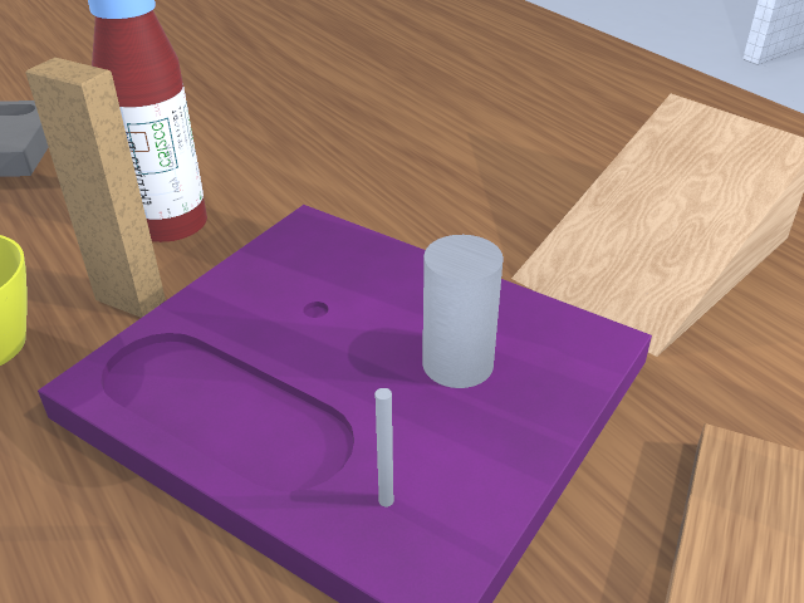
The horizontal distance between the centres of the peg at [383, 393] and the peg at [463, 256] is 0.077 m.
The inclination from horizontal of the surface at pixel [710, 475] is 0 degrees.
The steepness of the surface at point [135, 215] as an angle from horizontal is 90 degrees.
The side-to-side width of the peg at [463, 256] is 0.030 m.
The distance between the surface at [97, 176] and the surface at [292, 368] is 0.117 m.
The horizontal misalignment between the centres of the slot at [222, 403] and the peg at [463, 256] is 0.099 m.
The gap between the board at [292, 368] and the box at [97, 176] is 0.016 m.
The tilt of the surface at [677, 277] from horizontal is 23 degrees.
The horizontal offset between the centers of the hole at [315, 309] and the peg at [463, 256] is 0.073 m.
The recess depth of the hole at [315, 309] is 0.003 m.
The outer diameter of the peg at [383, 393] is 0.005 m.
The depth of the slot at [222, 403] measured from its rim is 0.005 m.
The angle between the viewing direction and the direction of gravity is 51 degrees.
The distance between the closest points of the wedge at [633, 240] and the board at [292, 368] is 0.007 m.
